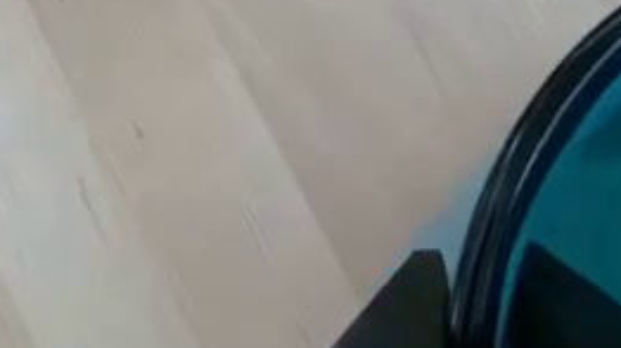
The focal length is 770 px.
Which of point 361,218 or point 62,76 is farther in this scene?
point 62,76

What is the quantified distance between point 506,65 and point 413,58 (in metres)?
0.024

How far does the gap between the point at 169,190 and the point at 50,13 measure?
0.062 metres

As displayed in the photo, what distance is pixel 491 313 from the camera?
0.277 ft

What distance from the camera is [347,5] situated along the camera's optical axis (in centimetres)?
20.4

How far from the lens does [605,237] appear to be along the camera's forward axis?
5.84 inches

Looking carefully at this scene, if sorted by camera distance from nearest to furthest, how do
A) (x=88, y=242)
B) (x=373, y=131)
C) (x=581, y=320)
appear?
(x=581, y=320) < (x=373, y=131) < (x=88, y=242)

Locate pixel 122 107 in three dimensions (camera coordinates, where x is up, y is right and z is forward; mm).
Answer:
(19, -52, 222)

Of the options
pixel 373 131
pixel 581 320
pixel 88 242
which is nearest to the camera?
pixel 581 320

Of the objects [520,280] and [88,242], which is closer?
[520,280]

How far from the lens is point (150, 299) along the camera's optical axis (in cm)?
22.1

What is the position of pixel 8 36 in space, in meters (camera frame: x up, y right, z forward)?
(0.040, -0.086, 0.232)

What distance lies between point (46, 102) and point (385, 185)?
101 mm

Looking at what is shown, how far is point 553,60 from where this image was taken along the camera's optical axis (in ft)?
0.621

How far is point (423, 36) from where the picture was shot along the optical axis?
198 mm

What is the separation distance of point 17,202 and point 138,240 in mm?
39

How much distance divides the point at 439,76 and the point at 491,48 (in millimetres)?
15

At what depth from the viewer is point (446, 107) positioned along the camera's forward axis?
19.7 centimetres

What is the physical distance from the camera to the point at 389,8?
0.201m

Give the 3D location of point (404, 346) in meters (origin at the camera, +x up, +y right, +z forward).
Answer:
(-0.017, 0.009, 0.076)

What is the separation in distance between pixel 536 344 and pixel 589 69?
0.106ft

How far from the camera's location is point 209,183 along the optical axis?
0.215 metres

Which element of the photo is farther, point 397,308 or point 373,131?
point 373,131
